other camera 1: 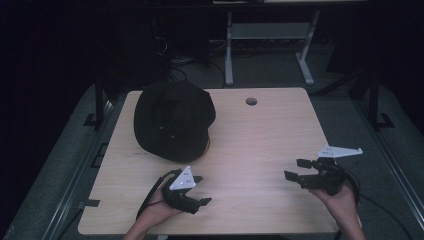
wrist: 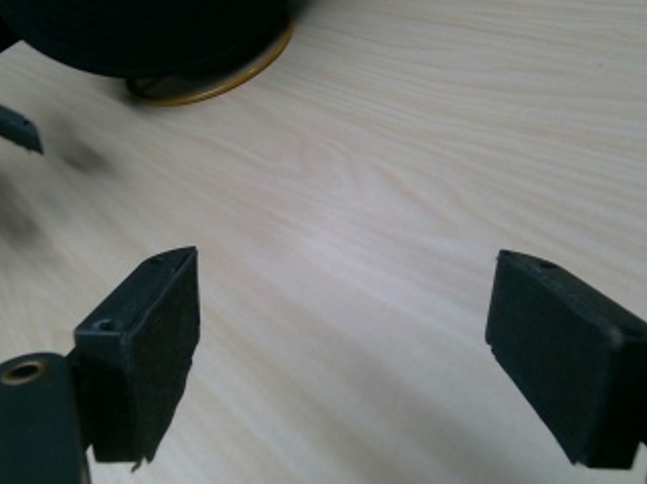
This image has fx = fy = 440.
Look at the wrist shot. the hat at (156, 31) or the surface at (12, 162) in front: hat at (156, 31)
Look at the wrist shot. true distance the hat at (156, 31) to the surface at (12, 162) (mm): 178
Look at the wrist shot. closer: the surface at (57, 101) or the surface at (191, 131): surface at (191, 131)
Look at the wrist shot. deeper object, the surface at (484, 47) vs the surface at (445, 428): surface at (484, 47)
